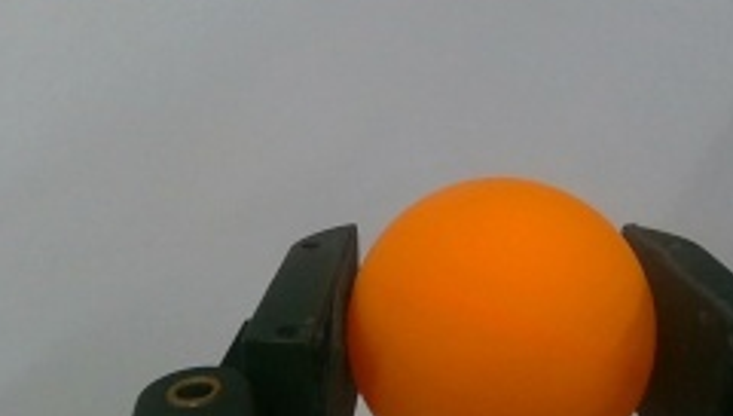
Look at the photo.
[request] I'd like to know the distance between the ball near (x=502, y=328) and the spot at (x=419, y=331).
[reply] 1.0 cm
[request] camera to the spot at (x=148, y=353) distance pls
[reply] 18.5 cm
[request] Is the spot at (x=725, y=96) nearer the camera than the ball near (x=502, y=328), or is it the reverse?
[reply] the ball near (x=502, y=328)
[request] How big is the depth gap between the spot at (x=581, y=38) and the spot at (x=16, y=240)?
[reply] 6.8 cm
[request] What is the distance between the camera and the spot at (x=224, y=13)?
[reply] 25.9 cm
